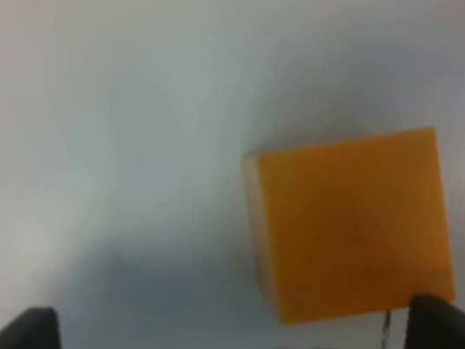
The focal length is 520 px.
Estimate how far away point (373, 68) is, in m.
0.156
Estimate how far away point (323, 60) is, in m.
0.155
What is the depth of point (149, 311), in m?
0.157
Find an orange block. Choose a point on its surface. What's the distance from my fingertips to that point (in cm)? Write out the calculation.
Where the fingertips would meet: pixel (221, 327), depth: about 12.0 cm
Orange block: pixel (349, 218), depth: about 11.9 cm
Ahead = object depth - fingertip depth = 11.9 - 12.0 = -0.1 cm
Right of the fingertips: about 2.9 cm
Down from the fingertips: about -2.5 cm
Straight-line distance = sqrt(ahead^2 + right^2 + down^2) = sqrt((-0.1)^2 + 2.9^2 + (-2.5)^2) = 3.8 cm
